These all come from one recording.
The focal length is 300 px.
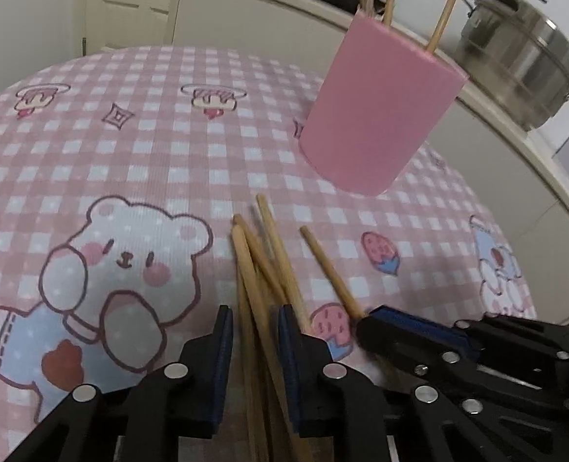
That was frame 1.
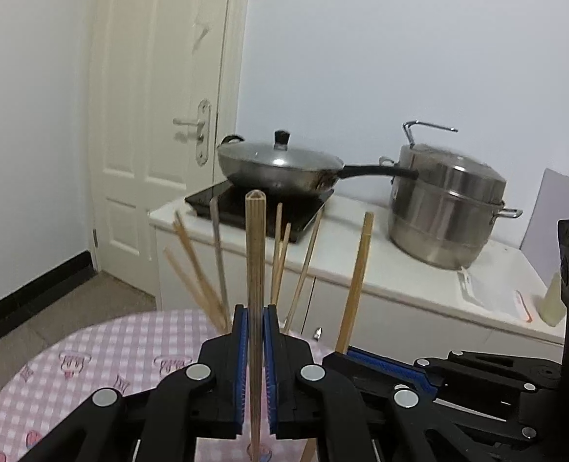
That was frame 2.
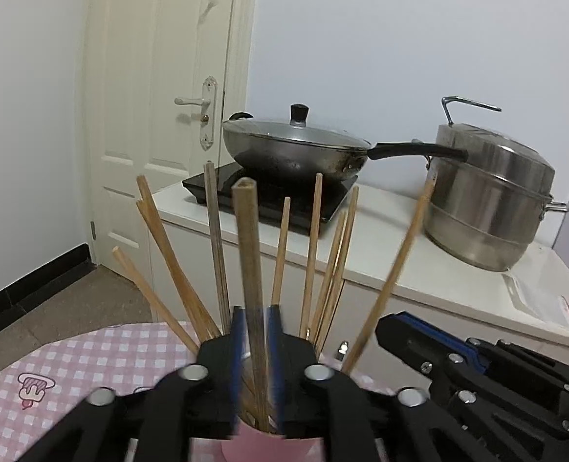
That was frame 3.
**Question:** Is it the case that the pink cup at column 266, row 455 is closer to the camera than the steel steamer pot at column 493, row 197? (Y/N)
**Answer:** Y

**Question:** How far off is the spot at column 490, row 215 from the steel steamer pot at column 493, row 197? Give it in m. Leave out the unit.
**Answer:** 0.030

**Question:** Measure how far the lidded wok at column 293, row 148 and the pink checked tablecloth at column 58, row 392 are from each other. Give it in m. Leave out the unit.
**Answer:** 0.424

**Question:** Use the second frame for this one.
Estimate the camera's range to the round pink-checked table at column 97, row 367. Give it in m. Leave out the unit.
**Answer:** 0.278

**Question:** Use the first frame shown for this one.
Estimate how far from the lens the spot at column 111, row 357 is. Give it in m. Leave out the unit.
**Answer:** 0.084

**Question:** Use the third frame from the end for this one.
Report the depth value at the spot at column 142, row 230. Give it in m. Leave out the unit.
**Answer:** 0.116

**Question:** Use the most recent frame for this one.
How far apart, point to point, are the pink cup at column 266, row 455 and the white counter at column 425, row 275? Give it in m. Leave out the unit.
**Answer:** 0.328

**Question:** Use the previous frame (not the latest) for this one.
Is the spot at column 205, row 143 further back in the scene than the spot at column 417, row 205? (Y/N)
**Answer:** Y

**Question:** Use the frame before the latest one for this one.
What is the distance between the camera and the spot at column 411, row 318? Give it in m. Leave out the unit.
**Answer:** 0.458

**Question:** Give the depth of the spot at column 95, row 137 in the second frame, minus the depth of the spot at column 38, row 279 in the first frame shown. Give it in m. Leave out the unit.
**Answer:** 0.996

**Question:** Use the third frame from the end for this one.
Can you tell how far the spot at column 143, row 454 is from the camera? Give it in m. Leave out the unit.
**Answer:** 0.043

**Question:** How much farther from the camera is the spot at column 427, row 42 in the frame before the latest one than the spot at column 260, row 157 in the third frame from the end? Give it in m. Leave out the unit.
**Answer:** 0.453

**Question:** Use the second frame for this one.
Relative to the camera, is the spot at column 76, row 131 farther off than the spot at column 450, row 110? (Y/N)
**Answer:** Y

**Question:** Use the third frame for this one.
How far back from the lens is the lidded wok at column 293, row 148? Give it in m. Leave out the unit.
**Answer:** 0.434

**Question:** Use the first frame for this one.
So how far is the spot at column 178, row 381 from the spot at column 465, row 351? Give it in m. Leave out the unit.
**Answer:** 0.099

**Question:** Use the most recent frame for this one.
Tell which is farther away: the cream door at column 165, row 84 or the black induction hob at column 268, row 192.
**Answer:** cream door

